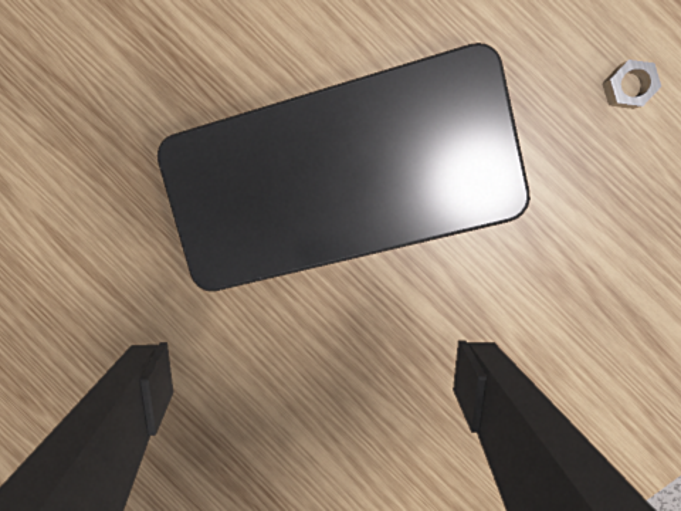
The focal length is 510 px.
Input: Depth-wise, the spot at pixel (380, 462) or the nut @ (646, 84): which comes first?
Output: the nut @ (646, 84)
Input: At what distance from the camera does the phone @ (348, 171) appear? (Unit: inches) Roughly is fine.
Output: 9 in
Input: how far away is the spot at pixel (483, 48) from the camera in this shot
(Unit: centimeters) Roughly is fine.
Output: 20 cm
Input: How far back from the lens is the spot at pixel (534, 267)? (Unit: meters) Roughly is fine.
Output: 0.22 m
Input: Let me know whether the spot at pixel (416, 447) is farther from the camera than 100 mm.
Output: yes
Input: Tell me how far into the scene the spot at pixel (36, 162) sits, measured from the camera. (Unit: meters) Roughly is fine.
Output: 0.24 m
